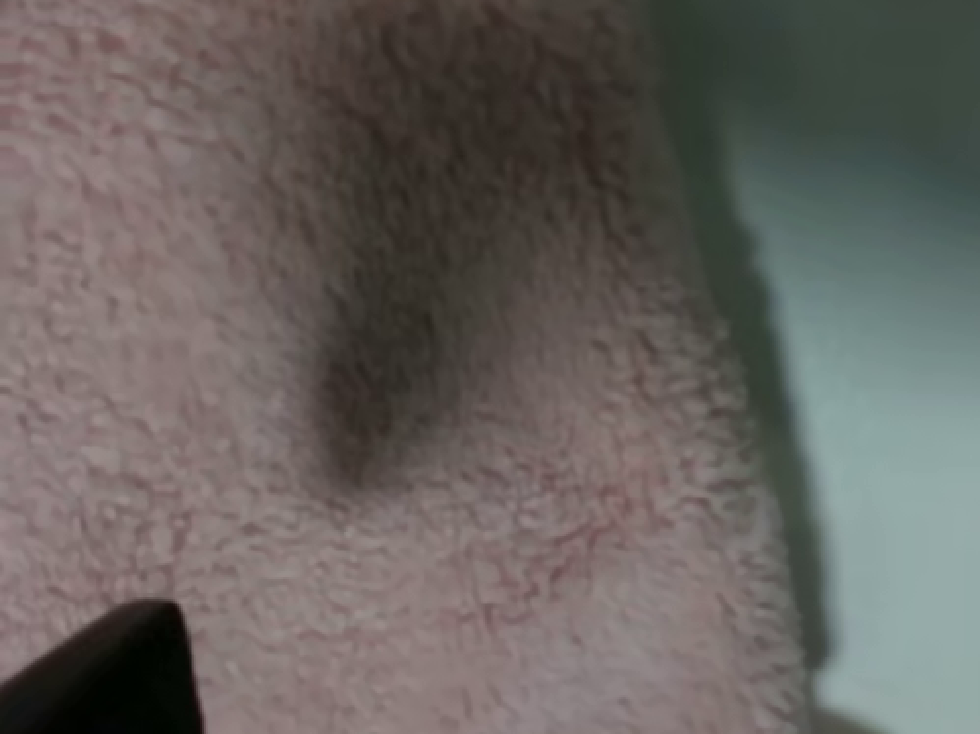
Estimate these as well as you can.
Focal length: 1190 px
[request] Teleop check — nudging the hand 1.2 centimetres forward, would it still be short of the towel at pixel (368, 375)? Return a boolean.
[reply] True
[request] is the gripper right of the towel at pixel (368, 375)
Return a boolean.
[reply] True
